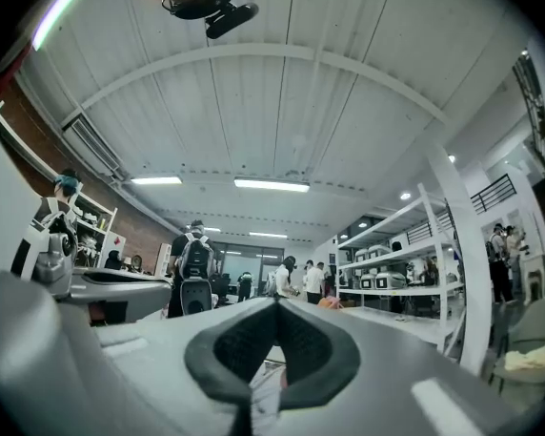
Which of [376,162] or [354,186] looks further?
[354,186]

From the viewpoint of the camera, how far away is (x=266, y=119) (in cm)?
165.9

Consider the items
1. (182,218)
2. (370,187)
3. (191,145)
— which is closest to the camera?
(191,145)

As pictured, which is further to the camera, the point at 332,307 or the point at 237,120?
the point at 332,307

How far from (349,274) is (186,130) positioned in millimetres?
6999

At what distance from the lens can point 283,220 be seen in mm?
4395

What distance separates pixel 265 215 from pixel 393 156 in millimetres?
3324

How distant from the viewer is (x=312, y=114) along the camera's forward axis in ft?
4.953

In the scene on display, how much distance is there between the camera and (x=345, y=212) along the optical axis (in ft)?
11.586

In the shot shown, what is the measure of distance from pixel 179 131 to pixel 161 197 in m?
2.695

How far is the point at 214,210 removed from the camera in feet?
13.604

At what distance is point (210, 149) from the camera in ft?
7.047

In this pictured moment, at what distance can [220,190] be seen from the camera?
319.4 centimetres

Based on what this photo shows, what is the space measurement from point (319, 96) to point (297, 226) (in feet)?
12.437

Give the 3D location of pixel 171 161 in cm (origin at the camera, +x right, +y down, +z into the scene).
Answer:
(-194.9, -110.3, 237.5)

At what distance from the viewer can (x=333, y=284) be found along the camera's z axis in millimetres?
5208

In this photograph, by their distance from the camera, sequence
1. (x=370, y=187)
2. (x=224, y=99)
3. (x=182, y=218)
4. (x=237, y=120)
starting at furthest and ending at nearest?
(x=182, y=218) → (x=370, y=187) → (x=237, y=120) → (x=224, y=99)

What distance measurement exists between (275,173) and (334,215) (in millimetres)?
2170

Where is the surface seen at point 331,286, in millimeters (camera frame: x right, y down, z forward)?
(2382, 2780, 5171)

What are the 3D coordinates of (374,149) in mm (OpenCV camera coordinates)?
(1510, -1053, 1759)

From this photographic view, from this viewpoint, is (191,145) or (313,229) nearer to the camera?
(191,145)

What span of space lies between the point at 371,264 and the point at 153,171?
4.533m

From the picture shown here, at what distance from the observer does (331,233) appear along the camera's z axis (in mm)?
4868
